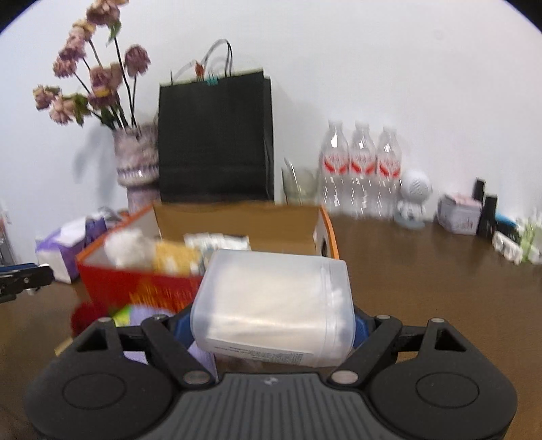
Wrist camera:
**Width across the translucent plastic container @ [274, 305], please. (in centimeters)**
~7 centimeters

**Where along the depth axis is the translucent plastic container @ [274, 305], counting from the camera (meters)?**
~0.11 meters

